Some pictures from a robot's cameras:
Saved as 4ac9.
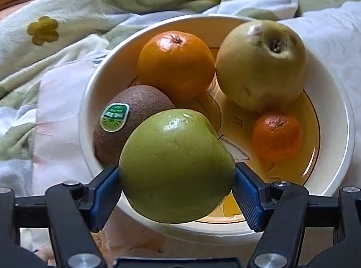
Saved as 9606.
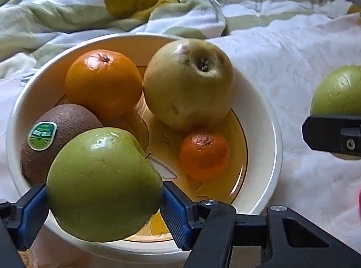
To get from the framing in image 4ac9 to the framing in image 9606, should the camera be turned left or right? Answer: right
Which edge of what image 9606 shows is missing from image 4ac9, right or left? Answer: right
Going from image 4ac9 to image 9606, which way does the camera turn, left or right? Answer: right
